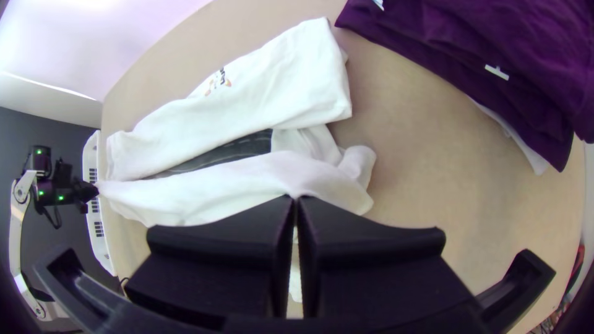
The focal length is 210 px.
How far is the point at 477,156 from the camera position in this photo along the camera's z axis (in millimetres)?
165

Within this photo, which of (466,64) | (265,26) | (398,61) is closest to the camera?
(466,64)

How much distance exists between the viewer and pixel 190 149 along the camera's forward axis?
27.1cm

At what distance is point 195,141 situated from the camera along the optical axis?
0.873 ft

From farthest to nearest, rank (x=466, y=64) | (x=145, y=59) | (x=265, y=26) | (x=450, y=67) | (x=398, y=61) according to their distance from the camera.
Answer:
(x=145, y=59) → (x=265, y=26) → (x=398, y=61) → (x=450, y=67) → (x=466, y=64)

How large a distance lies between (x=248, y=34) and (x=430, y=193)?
326 mm

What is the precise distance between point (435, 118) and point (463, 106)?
1.53 inches

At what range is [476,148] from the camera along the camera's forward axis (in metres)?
0.167

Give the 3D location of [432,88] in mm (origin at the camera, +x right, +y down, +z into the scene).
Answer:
(147, -59, 193)

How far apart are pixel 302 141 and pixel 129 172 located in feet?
1.282

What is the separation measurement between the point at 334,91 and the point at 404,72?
93mm

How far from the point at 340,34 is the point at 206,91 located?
0.183 meters

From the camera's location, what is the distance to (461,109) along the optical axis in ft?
0.581

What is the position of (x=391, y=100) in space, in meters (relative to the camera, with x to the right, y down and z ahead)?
(0.100, -0.044, 0.209)

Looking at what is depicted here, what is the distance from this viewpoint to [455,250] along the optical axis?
159 millimetres

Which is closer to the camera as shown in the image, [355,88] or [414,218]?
[414,218]

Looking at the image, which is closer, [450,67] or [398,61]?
[450,67]

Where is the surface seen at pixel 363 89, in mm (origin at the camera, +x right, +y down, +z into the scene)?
(73, -57, 222)

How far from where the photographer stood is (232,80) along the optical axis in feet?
0.773

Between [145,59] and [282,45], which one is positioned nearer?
[282,45]

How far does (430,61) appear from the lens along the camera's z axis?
0.179 meters

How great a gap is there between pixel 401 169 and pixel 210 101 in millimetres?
230

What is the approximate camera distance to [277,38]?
0.720 ft
